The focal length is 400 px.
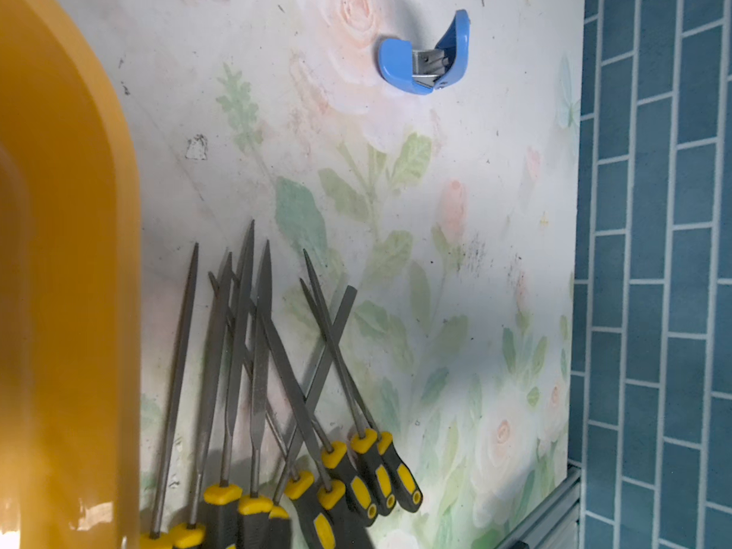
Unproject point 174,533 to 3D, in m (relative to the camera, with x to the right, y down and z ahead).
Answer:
(-0.085, 0.107, 0.161)

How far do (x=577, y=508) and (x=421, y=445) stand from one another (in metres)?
0.45

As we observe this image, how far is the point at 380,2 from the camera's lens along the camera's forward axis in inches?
10.54

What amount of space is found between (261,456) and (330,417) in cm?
5.1

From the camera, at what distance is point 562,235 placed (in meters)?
0.55

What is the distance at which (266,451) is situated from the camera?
20.1cm

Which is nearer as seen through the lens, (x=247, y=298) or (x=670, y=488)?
(x=247, y=298)

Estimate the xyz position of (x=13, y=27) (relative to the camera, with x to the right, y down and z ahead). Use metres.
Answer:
(-0.078, -0.051, 0.081)

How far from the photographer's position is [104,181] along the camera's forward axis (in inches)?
3.63

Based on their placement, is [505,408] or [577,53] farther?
[577,53]

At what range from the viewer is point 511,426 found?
0.44 m

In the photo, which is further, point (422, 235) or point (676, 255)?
point (676, 255)

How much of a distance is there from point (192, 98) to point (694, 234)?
61.7 cm

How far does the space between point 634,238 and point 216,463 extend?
0.61 meters

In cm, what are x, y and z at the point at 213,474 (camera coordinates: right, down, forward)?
(-7.3, 8.9, 17.7)

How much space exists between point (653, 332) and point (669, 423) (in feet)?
0.37

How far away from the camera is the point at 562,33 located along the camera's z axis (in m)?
0.53

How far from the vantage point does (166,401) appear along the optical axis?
6.32 inches

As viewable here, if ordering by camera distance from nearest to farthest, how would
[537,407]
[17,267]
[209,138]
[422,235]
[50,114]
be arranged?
[50,114] < [17,267] < [209,138] < [422,235] < [537,407]

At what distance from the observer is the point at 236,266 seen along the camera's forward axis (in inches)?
7.39

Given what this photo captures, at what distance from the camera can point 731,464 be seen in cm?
53.2

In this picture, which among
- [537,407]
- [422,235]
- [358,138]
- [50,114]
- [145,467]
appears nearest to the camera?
[50,114]

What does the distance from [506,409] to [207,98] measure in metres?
0.39
